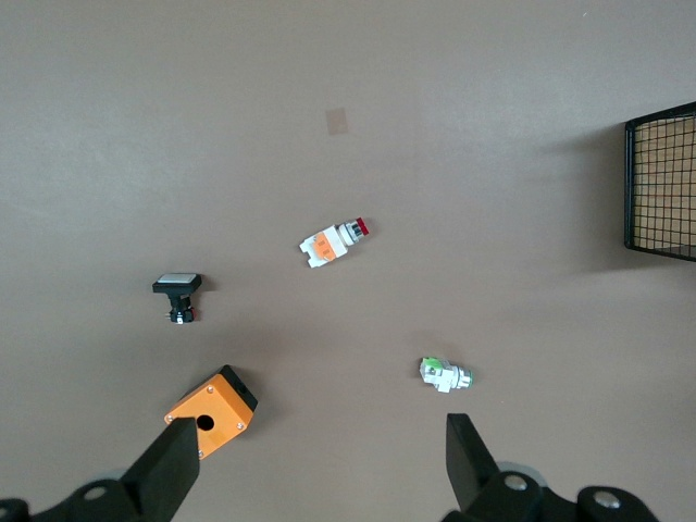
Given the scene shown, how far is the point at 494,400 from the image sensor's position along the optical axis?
1.857 feet

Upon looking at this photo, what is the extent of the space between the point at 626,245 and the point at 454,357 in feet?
0.84

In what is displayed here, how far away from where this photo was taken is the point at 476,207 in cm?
52.0

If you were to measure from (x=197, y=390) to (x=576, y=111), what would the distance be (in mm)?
567

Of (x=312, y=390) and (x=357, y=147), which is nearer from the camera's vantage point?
(x=357, y=147)

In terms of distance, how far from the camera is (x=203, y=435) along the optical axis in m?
0.51

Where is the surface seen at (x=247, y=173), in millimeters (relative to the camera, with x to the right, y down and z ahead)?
(-127, -113, 516)

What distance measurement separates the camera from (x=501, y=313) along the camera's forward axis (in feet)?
1.79

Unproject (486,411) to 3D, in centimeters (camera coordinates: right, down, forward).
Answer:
(18.3, 19.8, 56.9)

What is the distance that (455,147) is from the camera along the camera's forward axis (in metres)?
0.51

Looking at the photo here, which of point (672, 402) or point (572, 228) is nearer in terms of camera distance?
point (572, 228)

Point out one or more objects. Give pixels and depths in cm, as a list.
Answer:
- red button [332, 240]: 50.4 cm
- green button [446, 375]: 52.4 cm
- basket [659, 185]: 50.5 cm
- black button [176, 295]: 51.3 cm
- orange box [214, 409]: 50.6 cm

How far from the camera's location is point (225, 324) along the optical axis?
55.2cm

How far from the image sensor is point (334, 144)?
1.669 ft

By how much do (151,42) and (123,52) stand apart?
36 mm

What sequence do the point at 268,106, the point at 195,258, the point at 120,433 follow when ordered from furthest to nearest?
the point at 120,433 → the point at 195,258 → the point at 268,106

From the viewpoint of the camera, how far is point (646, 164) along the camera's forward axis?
50.4 centimetres

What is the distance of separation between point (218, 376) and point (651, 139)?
60.1 cm
